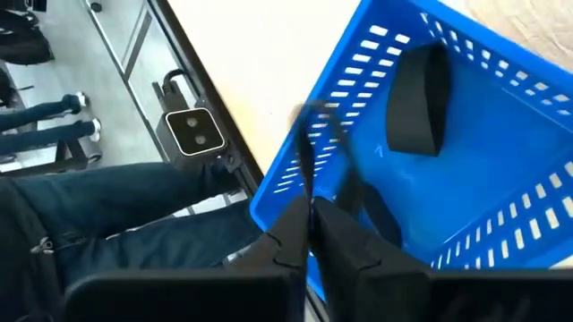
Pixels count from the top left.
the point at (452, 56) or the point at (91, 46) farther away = the point at (91, 46)
